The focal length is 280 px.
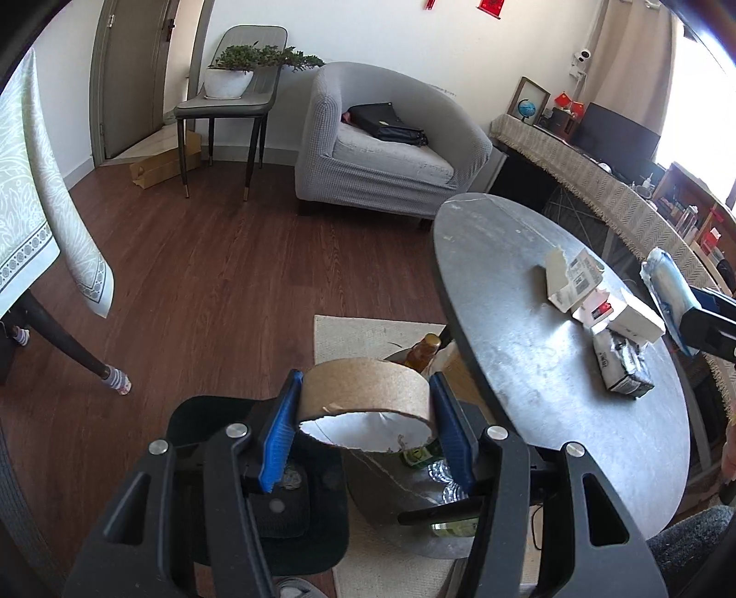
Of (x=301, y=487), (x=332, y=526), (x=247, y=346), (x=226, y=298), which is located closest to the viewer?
(x=332, y=526)

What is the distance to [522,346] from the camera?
16.2 centimetres

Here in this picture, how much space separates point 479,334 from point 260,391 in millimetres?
574

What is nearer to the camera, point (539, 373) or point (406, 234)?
point (539, 373)

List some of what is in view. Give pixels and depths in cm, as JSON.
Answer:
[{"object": "brown-capped bottle", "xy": [421, 354], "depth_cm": 51.7}]

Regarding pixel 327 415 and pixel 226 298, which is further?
pixel 226 298

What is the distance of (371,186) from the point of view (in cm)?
98.7

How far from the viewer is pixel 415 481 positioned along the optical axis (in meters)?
0.43

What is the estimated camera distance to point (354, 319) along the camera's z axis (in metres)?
0.82

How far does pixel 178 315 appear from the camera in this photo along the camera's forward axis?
2.168 ft

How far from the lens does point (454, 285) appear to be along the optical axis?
0.18 metres

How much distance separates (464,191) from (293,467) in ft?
3.70

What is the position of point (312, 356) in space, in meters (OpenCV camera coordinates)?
(-0.136, 0.133, 0.705)

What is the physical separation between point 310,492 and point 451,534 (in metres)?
0.29

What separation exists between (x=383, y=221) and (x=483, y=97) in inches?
40.30

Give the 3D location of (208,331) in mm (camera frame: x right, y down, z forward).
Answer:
(-415, 71, 662)

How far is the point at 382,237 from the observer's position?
1.16 metres

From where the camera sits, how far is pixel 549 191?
4.561 feet
